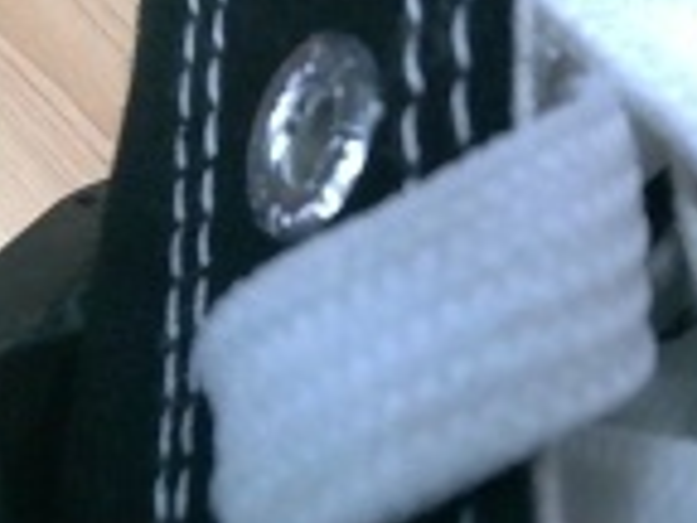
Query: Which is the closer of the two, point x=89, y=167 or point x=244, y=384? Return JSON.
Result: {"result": "point x=244, y=384"}
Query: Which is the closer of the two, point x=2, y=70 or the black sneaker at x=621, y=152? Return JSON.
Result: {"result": "black sneaker at x=621, y=152"}
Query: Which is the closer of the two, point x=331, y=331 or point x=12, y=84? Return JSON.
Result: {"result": "point x=331, y=331"}
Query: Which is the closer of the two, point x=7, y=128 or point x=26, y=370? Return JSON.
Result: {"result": "point x=26, y=370"}
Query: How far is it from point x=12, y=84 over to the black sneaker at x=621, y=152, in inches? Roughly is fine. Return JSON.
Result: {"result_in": 11}
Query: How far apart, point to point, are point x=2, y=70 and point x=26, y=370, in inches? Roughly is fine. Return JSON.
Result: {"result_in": 10}
